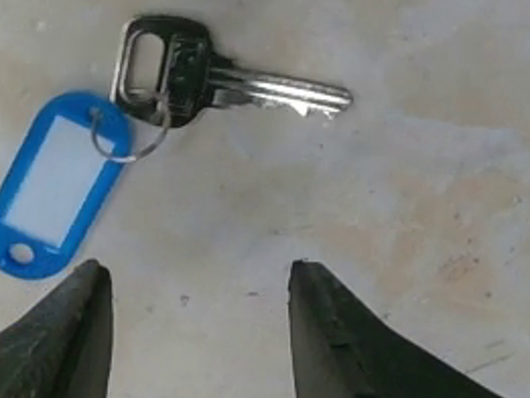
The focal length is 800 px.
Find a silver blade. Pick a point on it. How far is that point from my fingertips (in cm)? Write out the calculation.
Where the fingertips would meet: pixel (205, 275), depth ~ 14.9 cm
Silver blade: pixel (232, 84), depth ~ 17.7 cm
Forward = object depth - fingertip depth = 17.7 - 14.9 = 2.8 cm
Right of the fingertips ~ 0.5 cm
Down from the fingertips ~ -3.8 cm
Total distance = sqrt(forward**2 + right**2 + down**2) = sqrt(2.8**2 + 0.5**2 + (-3.8)**2) = 4.7 cm
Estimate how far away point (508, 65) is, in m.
0.181
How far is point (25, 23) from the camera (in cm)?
16.9
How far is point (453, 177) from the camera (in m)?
0.190
